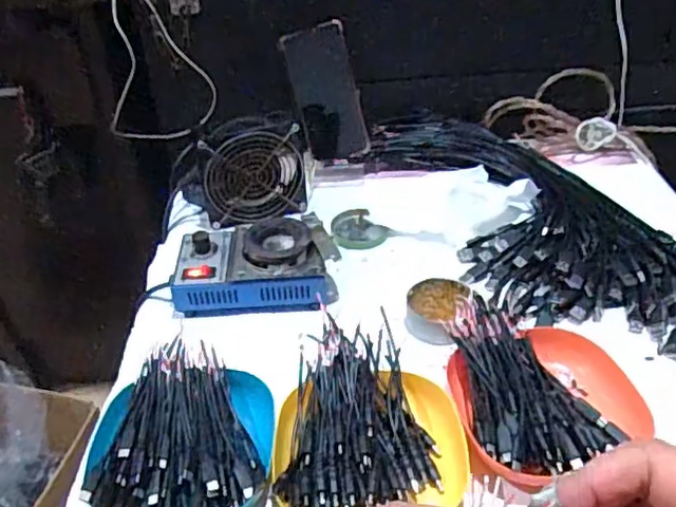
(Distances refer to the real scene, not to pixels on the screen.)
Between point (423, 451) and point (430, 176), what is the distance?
383mm

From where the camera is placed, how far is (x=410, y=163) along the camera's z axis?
0.820 meters

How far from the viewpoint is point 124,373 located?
1.959ft

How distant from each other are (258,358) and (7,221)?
0.637 m

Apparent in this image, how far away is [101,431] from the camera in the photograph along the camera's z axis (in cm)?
49.1

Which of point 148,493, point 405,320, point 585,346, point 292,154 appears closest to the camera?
point 148,493

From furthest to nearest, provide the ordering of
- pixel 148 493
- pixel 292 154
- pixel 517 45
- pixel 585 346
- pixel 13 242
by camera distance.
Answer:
pixel 13 242 > pixel 517 45 > pixel 292 154 > pixel 585 346 > pixel 148 493

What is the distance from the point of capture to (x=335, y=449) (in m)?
0.465

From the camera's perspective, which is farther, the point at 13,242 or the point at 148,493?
the point at 13,242

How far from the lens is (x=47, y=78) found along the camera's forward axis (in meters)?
0.834

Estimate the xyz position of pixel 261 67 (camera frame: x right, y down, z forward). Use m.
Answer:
(-0.097, -0.235, 0.814)

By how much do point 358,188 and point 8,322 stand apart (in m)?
0.707

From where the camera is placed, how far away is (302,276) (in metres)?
0.620

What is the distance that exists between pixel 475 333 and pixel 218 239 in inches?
10.94

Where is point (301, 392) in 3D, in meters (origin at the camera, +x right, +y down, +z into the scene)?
(-0.029, 0.111, 0.516)

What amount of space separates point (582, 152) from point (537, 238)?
216 millimetres

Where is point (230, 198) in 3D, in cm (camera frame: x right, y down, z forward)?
(-12.3, -6.4, 73.9)

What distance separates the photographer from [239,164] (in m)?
0.730

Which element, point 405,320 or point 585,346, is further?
point 405,320

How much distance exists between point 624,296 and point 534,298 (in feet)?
0.262

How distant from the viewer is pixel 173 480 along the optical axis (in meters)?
0.461

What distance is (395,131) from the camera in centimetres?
85.0

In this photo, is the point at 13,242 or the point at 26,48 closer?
the point at 26,48
